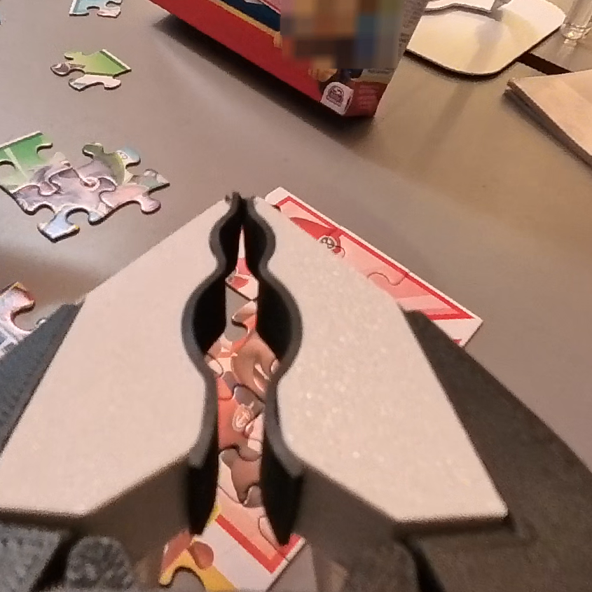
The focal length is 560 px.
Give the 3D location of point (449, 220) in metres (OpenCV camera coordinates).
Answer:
(0.076, -0.041, 0.296)

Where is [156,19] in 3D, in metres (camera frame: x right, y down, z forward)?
(-0.103, -0.202, 0.386)

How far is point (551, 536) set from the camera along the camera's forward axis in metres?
0.068

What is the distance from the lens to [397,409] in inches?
3.14

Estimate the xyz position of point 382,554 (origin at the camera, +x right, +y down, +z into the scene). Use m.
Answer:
(0.009, 0.027, 0.063)

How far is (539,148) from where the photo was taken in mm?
347

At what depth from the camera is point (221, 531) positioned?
0.613 ft

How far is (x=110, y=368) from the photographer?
0.268 ft

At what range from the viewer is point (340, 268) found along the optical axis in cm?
10.6

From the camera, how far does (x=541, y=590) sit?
63 mm

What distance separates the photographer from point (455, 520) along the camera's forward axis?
6.8 centimetres

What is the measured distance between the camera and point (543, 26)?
1.460 feet
